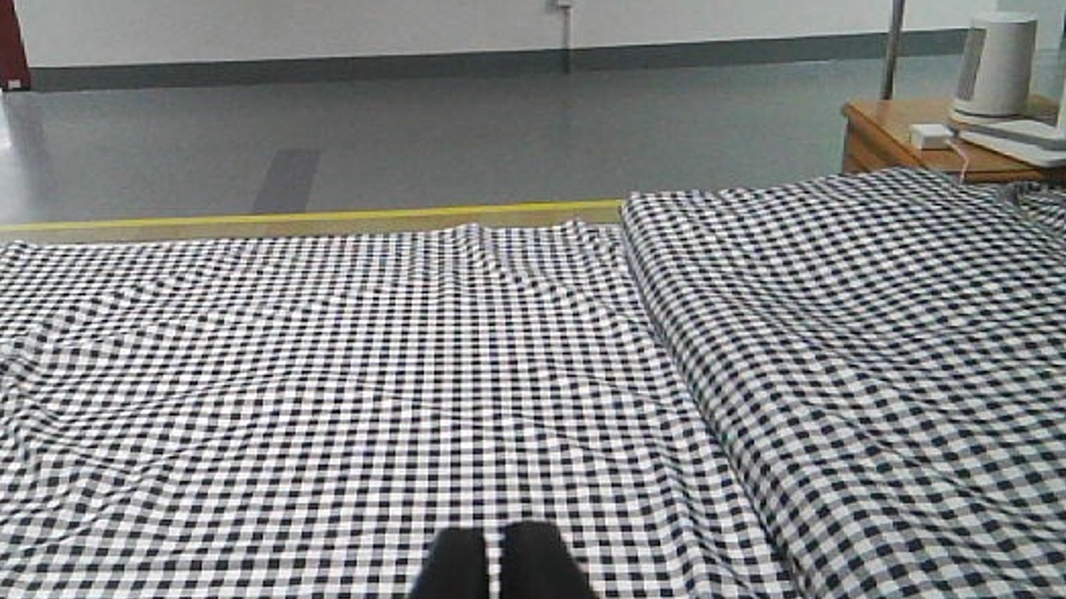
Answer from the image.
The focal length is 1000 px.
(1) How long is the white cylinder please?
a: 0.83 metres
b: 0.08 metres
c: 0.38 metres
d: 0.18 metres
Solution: d
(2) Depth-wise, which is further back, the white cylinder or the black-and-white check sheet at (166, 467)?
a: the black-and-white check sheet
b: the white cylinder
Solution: b
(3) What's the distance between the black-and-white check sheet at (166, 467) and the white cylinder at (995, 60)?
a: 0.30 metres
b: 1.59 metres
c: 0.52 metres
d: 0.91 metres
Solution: b
